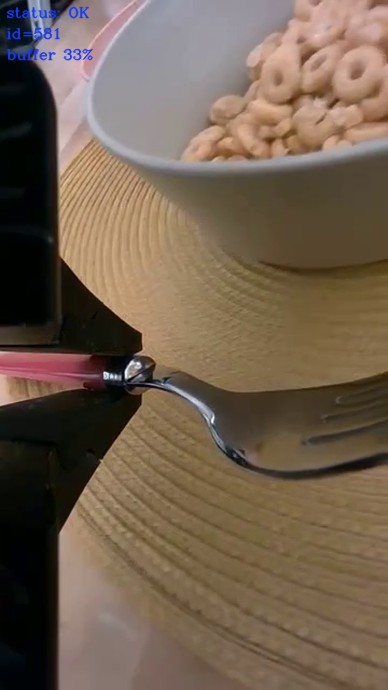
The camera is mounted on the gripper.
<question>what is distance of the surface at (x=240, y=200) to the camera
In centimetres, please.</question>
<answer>Roughly 9.2 cm.</answer>
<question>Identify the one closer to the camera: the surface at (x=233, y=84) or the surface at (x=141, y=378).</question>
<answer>The surface at (x=141, y=378).</answer>
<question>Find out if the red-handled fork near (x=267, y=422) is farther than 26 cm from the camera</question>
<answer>No.</answer>
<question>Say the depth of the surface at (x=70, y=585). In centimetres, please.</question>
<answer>Roughly 11.5 cm.</answer>
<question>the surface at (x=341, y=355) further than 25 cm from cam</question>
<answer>No.</answer>
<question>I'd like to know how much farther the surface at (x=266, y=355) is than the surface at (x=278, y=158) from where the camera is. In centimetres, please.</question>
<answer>Roughly 5.2 cm.</answer>
